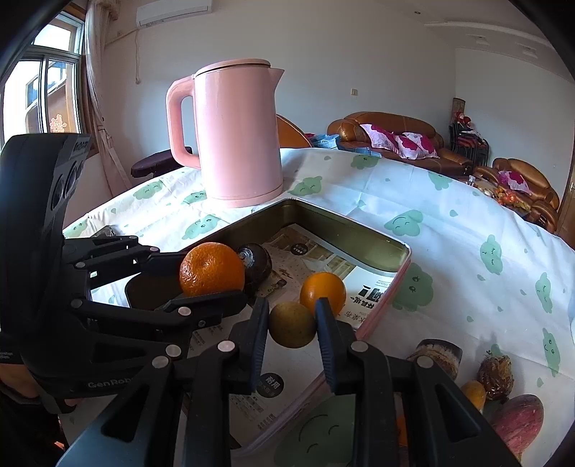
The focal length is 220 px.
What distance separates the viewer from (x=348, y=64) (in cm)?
197.7

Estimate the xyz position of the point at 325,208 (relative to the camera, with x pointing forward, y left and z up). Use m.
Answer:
(0.227, -0.037, 0.040)

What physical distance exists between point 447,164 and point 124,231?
123.58 inches

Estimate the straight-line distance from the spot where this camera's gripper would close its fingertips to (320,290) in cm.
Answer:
3.5

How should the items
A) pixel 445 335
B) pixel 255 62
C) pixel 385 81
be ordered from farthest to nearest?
pixel 385 81, pixel 255 62, pixel 445 335

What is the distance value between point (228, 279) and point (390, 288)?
4.30 inches

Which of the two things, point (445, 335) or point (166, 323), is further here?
point (445, 335)

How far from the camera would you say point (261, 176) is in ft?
1.064

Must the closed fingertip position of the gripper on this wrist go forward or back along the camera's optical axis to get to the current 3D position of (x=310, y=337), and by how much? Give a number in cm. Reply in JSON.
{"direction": "back", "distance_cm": 2.2}

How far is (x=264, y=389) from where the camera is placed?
0.125 metres

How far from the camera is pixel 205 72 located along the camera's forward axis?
219mm

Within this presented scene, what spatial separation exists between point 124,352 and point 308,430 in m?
0.112

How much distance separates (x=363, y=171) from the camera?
0.340 meters

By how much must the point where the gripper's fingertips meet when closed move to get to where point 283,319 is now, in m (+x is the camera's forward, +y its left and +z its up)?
(-0.021, 0.005, 0.000)

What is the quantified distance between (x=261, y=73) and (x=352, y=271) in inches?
11.33

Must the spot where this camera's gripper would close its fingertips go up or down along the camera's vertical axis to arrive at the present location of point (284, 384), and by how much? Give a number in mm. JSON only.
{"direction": "down", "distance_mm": 56}

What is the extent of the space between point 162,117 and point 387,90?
2.903 metres

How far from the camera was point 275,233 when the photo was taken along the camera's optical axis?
0.261 metres

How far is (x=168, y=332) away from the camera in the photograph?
0.294 feet

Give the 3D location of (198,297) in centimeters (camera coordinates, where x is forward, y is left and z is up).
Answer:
(11.5, 5.2, -2.8)

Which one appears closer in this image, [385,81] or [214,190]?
[214,190]

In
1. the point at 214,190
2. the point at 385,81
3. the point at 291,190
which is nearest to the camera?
the point at 214,190

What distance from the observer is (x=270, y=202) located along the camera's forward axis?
344 millimetres

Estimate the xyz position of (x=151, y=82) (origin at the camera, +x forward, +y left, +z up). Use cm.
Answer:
(144.3, 143.7, 171.2)

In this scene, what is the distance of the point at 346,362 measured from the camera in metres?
0.072

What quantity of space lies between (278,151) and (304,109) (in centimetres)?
237.4

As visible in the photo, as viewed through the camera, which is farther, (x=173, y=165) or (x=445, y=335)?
(x=173, y=165)
